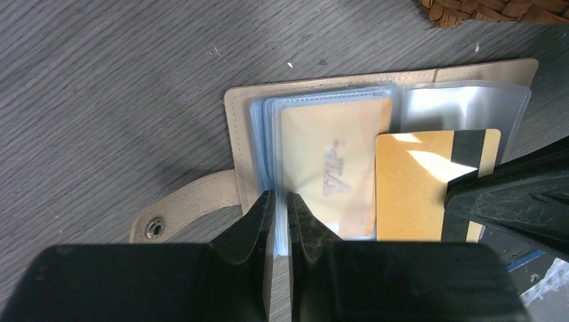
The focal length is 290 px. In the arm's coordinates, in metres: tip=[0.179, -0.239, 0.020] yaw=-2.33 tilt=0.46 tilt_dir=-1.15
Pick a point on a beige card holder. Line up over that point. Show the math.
Beige card holder: at (233, 184)
Going straight down, the gripper lands at: (275, 187)
Gap right in the picture ≈ -0.022 m
Gap up in the picture ≈ 0.006 m
Picture right, in the arm's axes = (cos(yaw), sin(yaw)) = (cos(-2.33), sin(-2.33)) = (-0.688, -0.725)
Picture up, in the arm's axes = (-sin(yaw), cos(yaw)) = (0.725, -0.688)
Move = gap right * picture right + gap up * picture up = -0.022 * (-0.688, -0.725) + 0.006 * (0.725, -0.688) = (0.019, 0.012) m
Target = tip + move = (0.179, -0.239) + (0.019, 0.012) = (0.198, -0.227) m
Distance to move = sqrt(0.019^2 + 0.012^2) = 0.022 m
Lined up before the move (within 0.02 m)? 0.022 >= 0.02, so no
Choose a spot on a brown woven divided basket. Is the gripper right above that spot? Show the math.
Brown woven divided basket: at (449, 13)
Going straight down, the gripper lands at: (275, 187)
Gap right in the picture ≈ 0.075 m
Gap up in the picture ≈ 0.085 m
Picture right, in the arm's axes = (cos(yaw), sin(yaw)) = (cos(-2.33), sin(-2.33)) = (-0.688, -0.725)
Picture up, in the arm's axes = (-sin(yaw), cos(yaw)) = (0.725, -0.688)
Move = gap right * picture right + gap up * picture up = 0.075 * (-0.688, -0.725) + 0.085 * (0.725, -0.688) = (0.010, -0.113) m
Target = tip + move = (0.179, -0.239) + (0.010, -0.113) = (0.189, -0.352) m
Distance to move = sqrt(0.010^2 + (-0.113)^2) = 0.113 m
Lined up (within 0.02 m)? 0.113 >= 0.02, so no
